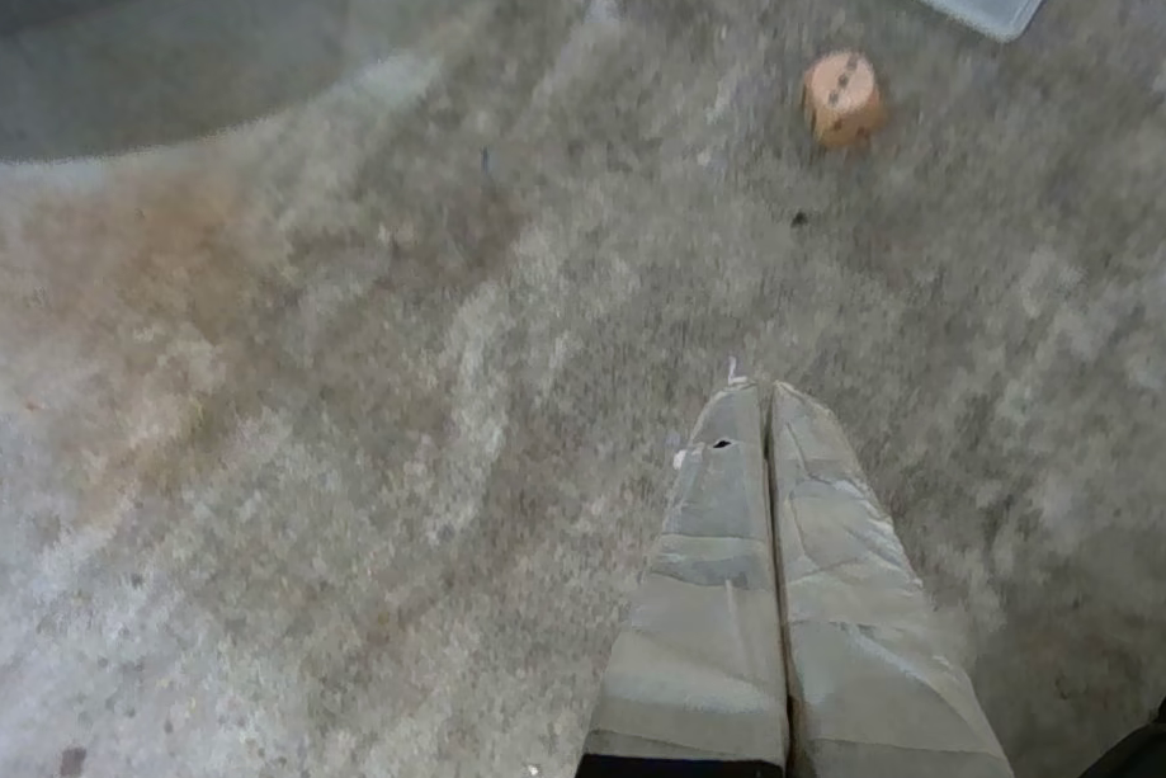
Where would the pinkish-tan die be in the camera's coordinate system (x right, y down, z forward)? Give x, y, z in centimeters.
(11.7, -25.6, 60.0)
